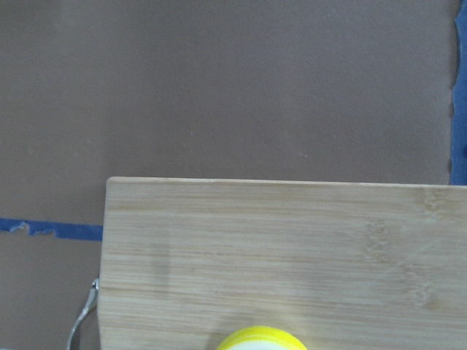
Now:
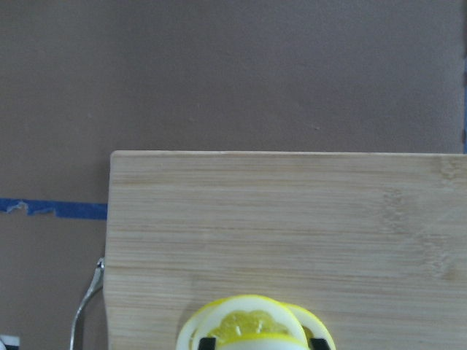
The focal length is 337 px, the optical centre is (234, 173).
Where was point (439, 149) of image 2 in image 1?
[425, 179]
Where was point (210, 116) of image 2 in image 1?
[202, 143]
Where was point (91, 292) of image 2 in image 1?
[86, 312]
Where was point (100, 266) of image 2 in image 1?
[94, 287]
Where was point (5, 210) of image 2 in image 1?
[8, 230]
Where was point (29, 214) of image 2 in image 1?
[30, 234]
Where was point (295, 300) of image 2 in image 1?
[280, 325]
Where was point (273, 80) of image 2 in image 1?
[263, 109]
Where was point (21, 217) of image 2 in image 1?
[23, 237]
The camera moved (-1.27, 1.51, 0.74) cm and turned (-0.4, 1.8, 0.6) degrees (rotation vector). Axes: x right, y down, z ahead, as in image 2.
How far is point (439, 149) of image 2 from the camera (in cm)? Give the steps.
Match in image 1: (425, 179)
Lens distortion: small
Without the rotation = (425, 179) rotated by (0.4, -1.8, -0.6) degrees = (411, 175)
Disparity in x = 411 - 439 = -28 px
Pixels from centre = 411 - 234 = 177 px
Depth = (focal length * move right - pixels from centre * move ahead) / disparity = (337 * (-1.27) - 177 * 0.74) / (-28) = (-427.99 - 130.98) / (-28) = -558.97 / (-28) = 20.0 cm
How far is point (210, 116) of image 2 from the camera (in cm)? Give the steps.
Match in image 1: (202, 143)
Lens distortion: small
Without the rotation = (202, 143) rotated by (0.4, -1.8, -0.6) degrees = (191, 141)
Disparity in y = 141 - 116 = 25 px
Pixels from centre = 141 - 173 = -32 px
Depth = (focal length * move down - pixels from centre * move ahead) / disparity = (337 * 1.51 - (-32) * 0.74) / 25 = (508.87 - (-23.68)) / 25 = 532.55 / 25 = 21.3 cm
